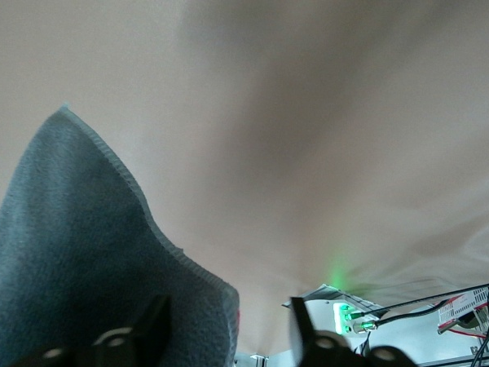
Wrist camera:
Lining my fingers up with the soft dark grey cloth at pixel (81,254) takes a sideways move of 8 cm left.
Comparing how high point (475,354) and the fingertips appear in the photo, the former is lower.
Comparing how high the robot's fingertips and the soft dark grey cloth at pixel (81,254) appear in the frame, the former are lower.
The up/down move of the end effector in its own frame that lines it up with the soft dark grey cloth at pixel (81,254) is 3 cm up.
